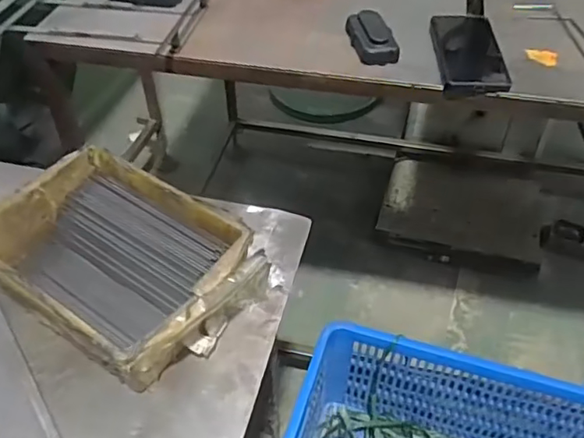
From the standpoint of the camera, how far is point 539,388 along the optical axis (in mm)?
1028

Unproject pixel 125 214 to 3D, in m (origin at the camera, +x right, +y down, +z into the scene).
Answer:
(-0.186, -0.005, 0.618)

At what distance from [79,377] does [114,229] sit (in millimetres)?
169

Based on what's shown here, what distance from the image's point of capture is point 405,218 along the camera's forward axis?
5.211 ft

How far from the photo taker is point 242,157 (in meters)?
1.849

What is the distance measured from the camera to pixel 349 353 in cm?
106.4

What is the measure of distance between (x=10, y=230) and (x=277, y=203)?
1.205 meters

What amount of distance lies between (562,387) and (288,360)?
1.755ft

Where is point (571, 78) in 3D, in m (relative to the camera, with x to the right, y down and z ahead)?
(0.345, -0.174, 0.695)

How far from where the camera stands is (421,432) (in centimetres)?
117.5

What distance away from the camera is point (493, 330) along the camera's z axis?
4.524 feet

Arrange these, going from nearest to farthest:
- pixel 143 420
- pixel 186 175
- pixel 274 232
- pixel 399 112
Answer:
pixel 143 420
pixel 274 232
pixel 186 175
pixel 399 112

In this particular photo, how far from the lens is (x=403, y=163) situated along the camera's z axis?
1752mm

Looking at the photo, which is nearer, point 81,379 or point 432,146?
point 81,379

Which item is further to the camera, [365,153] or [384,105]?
[384,105]

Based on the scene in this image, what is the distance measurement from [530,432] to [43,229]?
37.96 inches

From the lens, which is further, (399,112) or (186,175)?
(399,112)

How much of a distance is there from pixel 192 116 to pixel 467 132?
37.88 inches

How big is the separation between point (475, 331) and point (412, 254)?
0.890 ft

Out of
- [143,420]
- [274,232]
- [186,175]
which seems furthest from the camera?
[186,175]

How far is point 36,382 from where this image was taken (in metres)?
0.513

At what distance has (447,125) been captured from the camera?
1697 millimetres

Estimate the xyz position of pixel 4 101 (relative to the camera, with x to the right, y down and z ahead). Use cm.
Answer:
(-101.1, -41.2, 195.4)
